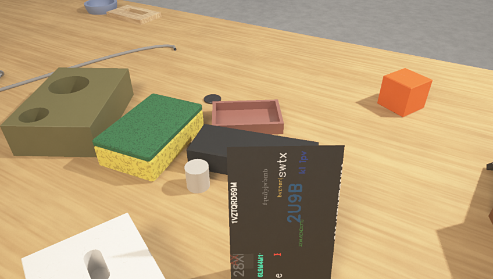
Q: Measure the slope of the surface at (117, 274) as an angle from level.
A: 0 deg
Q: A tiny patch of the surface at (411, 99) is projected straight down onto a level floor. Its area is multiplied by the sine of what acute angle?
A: 1 deg
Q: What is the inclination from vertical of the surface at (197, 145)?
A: 90 deg
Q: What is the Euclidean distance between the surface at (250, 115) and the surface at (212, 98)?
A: 57 millimeters
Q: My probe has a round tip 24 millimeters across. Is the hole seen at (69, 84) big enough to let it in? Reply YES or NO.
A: YES
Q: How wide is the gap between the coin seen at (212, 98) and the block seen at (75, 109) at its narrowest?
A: 83 millimeters
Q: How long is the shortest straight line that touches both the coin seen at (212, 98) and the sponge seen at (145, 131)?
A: 44 millimeters
